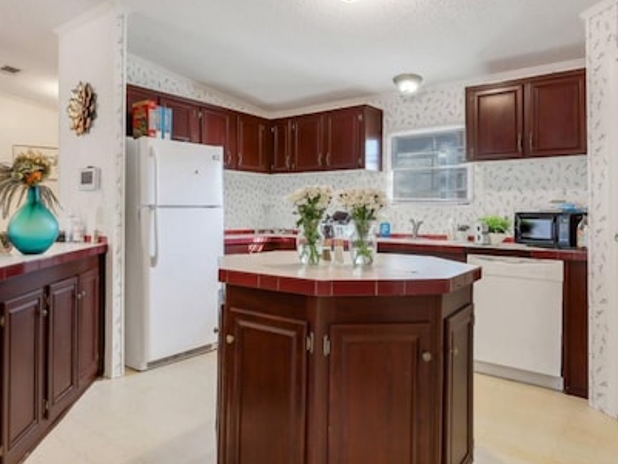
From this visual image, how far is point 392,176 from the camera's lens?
4719mm

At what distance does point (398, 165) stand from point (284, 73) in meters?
1.53

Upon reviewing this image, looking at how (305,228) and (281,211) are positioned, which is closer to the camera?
(305,228)

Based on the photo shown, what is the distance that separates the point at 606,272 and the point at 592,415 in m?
0.87

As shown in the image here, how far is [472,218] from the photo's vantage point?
13.7 ft

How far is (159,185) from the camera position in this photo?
3242mm

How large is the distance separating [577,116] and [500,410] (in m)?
2.17

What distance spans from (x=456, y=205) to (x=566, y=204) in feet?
3.08

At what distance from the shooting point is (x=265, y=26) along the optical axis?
3.13m

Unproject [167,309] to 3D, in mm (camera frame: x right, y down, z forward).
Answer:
(-1087, 582, 3385)

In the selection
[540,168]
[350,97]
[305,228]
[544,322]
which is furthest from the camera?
[350,97]

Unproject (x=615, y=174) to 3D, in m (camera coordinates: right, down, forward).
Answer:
(1.85, -0.35, 2.73)

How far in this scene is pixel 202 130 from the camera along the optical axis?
4207mm

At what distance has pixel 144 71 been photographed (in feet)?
13.0

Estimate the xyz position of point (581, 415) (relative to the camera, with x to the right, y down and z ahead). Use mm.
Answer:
(1640, 1098, 2803)

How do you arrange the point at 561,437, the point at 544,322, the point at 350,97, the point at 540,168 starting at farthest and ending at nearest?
the point at 350,97 → the point at 540,168 → the point at 544,322 → the point at 561,437

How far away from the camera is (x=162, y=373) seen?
3.27 metres

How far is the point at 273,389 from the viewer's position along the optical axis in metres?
1.66

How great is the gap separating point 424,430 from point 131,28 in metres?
3.31

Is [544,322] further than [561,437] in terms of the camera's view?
Yes

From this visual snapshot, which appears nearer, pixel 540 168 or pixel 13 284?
pixel 13 284

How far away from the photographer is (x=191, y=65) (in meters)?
3.99

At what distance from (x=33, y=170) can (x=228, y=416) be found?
164 centimetres
